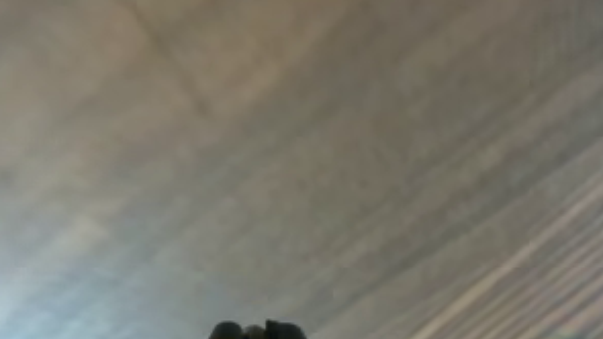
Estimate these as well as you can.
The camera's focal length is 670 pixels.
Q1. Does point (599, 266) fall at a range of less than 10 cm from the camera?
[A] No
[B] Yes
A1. [A] No

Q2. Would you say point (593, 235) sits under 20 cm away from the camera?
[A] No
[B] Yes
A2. [A] No

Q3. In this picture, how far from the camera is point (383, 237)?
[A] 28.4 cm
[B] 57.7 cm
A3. [A] 28.4 cm

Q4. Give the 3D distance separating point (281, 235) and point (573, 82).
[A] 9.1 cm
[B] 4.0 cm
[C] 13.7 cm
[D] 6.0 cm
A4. [C] 13.7 cm

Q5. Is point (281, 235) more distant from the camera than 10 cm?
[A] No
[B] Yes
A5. [B] Yes

